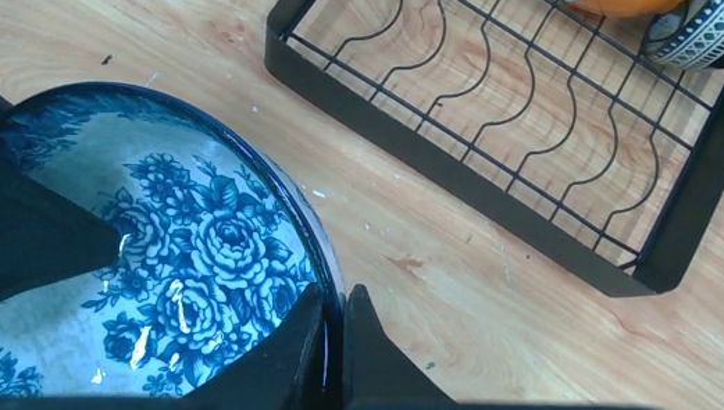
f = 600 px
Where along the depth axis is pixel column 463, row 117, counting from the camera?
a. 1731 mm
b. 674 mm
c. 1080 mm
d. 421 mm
d
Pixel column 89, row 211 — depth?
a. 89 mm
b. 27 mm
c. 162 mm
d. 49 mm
c
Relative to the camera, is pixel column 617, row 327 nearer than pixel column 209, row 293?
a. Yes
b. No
b
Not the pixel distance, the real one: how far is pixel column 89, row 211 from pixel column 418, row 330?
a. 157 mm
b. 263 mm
b
